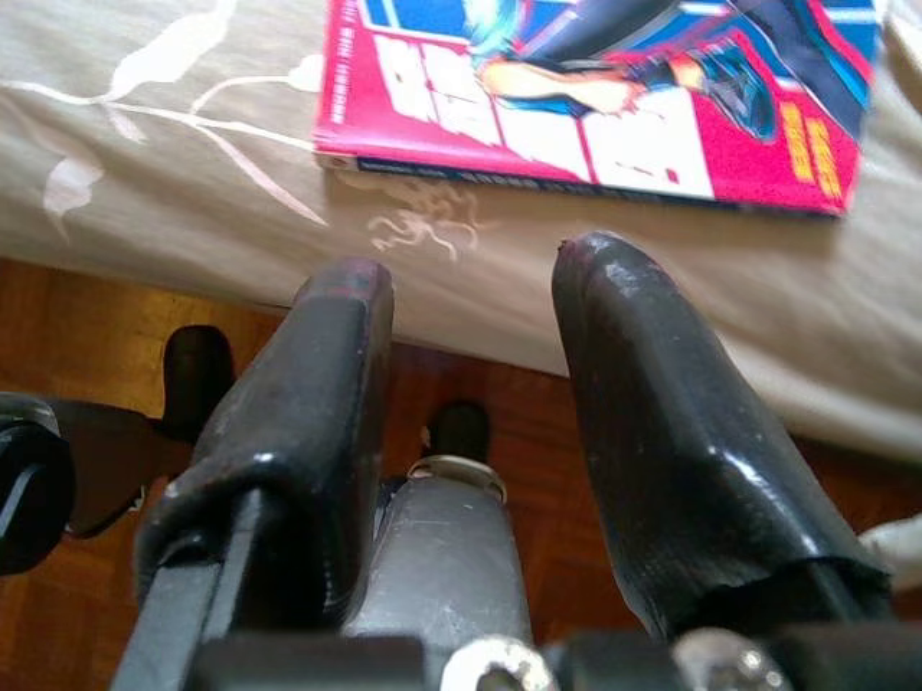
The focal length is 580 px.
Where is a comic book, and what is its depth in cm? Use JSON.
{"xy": [725, 101], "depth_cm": 22.5}
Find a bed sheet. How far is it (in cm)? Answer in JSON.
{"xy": [159, 166], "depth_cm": 24.3}
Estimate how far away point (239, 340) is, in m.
0.705
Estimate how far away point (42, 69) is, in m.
0.239
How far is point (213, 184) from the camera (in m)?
0.243
